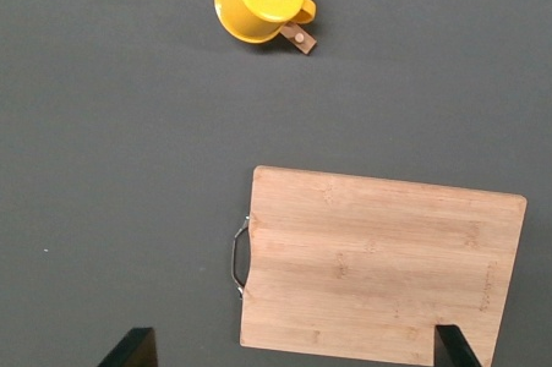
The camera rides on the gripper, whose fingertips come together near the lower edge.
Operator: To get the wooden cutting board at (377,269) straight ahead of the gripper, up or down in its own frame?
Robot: down
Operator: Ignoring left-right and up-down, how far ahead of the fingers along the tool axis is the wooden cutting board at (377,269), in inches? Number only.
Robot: 16
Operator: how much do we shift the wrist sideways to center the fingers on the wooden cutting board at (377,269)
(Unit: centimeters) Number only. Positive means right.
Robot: 7
